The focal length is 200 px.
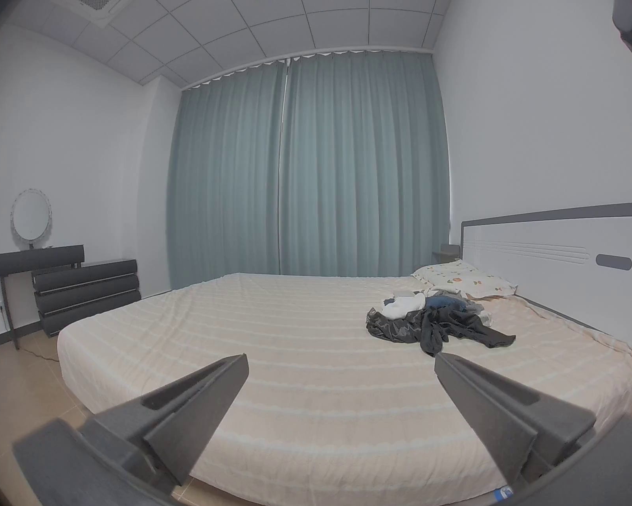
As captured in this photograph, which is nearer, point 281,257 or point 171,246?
point 281,257

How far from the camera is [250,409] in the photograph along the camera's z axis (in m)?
0.332

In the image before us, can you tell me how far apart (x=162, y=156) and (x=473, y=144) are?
3392 mm

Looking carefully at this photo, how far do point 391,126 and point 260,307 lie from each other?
2.002 m

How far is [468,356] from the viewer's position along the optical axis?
16.74 inches

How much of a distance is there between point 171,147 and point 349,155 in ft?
7.863

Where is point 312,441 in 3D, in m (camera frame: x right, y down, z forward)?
(-0.014, 0.310, 0.260)

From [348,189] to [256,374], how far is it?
1.772m

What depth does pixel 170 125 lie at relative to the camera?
2.214 meters

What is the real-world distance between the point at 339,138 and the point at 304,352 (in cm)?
196.4

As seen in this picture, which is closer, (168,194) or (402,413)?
(402,413)

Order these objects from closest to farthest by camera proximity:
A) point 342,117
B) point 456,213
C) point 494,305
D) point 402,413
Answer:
point 402,413 < point 494,305 < point 456,213 < point 342,117

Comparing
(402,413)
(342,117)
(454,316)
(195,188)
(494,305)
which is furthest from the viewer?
(195,188)

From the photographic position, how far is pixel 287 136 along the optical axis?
78.03 inches

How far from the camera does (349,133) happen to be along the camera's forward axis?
1.849m

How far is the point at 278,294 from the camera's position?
3.723 ft

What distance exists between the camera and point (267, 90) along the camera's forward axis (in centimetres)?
198.8

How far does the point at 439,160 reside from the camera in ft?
5.526

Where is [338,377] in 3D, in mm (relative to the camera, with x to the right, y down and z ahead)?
(48, 293, 429)

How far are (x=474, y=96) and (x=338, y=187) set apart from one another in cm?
141.8

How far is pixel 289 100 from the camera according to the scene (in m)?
1.946

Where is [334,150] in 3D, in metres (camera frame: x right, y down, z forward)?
(0.165, -1.021, 1.896)

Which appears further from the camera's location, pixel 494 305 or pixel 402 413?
pixel 494 305
